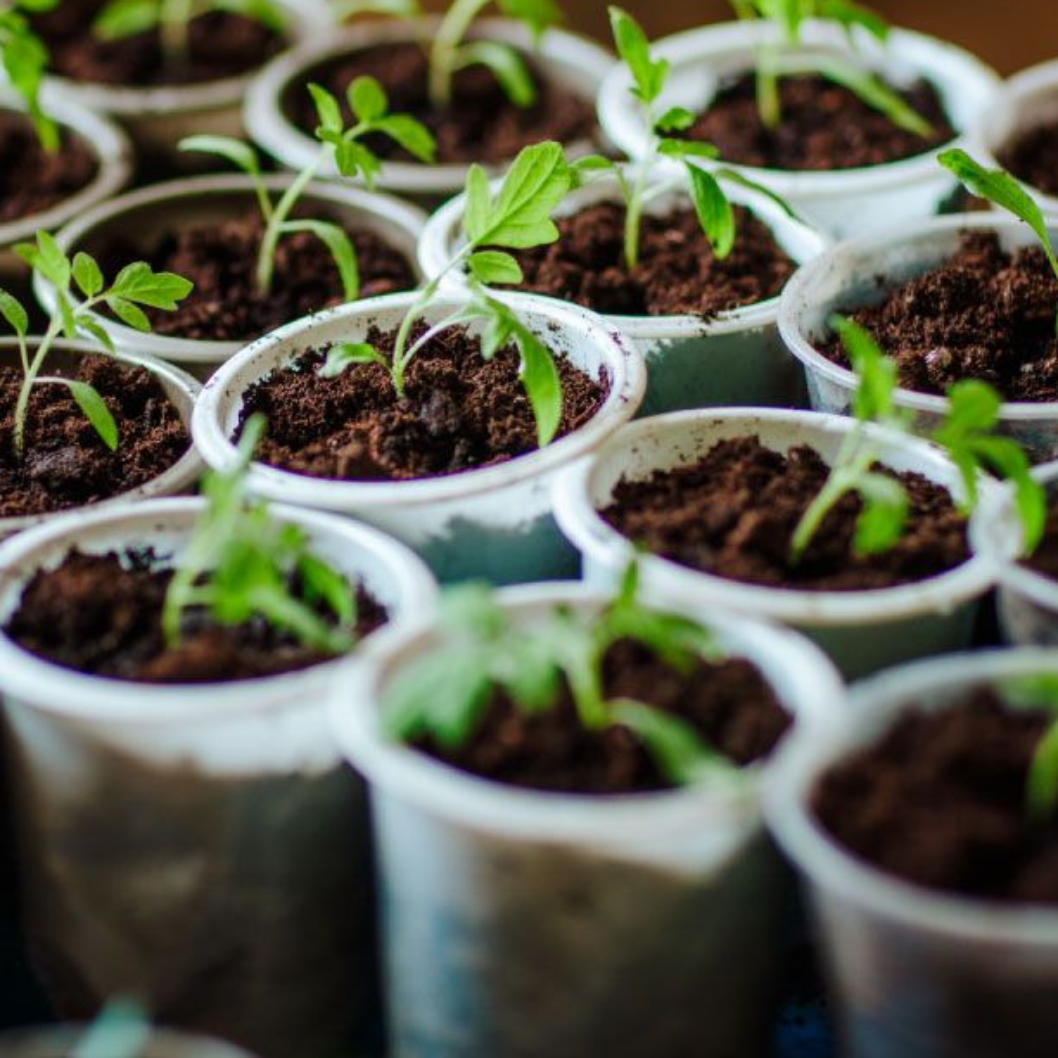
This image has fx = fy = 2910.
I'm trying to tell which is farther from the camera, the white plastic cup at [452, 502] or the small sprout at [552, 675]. the white plastic cup
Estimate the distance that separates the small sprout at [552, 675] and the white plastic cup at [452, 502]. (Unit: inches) about 2.7in
